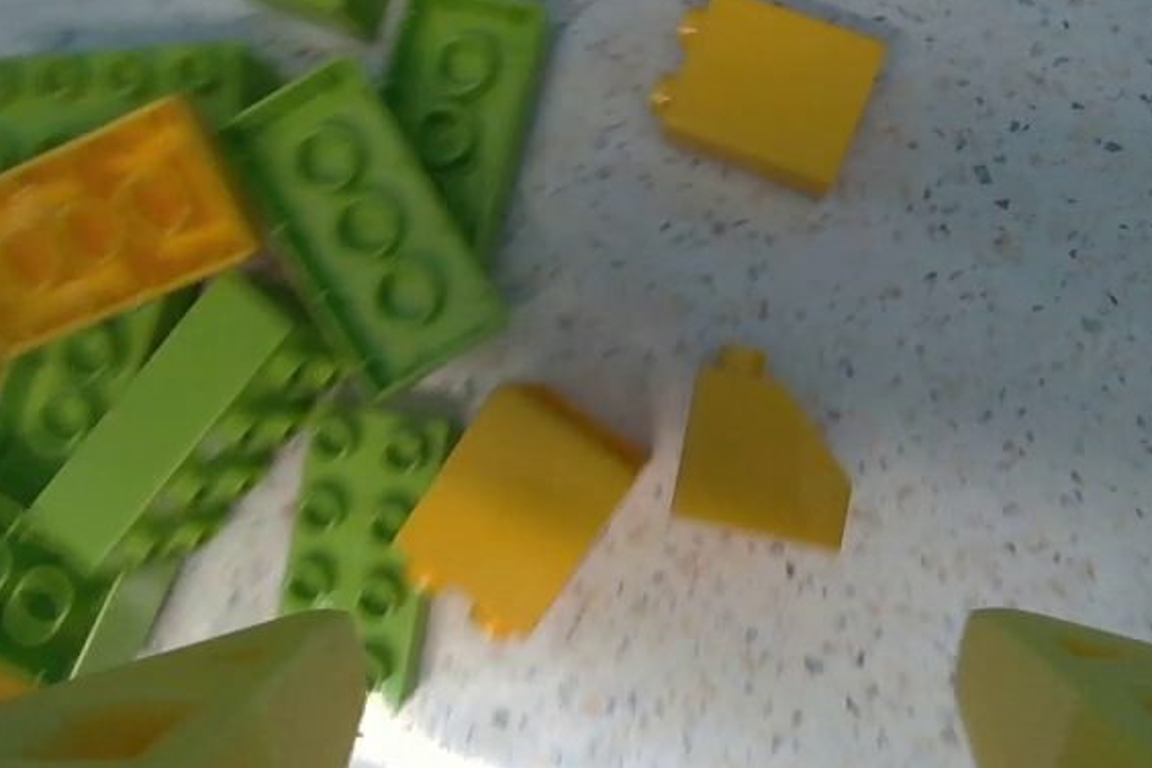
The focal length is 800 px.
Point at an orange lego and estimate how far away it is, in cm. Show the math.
Location: (119, 217)
Edges: (58, 147), (126, 307)
Apparent size = sqrt((126 - 58)^2 + (307 - 147)^2) = 174 px
Real size: about 3.2 cm
Distance = focal length * real size / apparent size = 800 * 3.2 / 174 = 14.7 cm
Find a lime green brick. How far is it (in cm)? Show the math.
Location: (231, 385)
Edges: (82, 569), (288, 315)
Apparent size = sqrt((288 - 82)^2 + (569 - 315)^2) = 327 px
Real size: about 6.5 cm
Distance = focal length * real size / apparent size = 800 * 6.5 / 327 = 15.9 cm
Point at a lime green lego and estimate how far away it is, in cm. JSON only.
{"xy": [468, 50], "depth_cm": 17.8}
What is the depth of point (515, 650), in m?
0.179
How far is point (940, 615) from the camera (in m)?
0.171
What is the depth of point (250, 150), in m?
0.162
